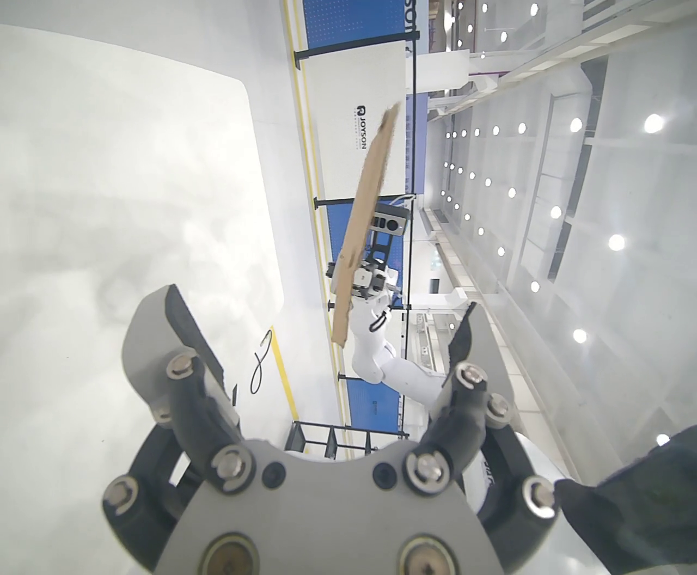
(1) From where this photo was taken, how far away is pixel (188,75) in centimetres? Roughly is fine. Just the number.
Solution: 40
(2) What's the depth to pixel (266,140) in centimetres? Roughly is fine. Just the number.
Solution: 194
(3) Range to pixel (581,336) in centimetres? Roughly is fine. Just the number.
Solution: 375
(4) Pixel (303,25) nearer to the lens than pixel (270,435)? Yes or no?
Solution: no
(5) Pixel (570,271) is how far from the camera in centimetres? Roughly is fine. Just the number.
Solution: 396
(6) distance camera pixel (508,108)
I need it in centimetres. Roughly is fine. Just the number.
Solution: 504
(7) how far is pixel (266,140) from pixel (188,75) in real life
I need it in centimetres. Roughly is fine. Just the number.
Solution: 176
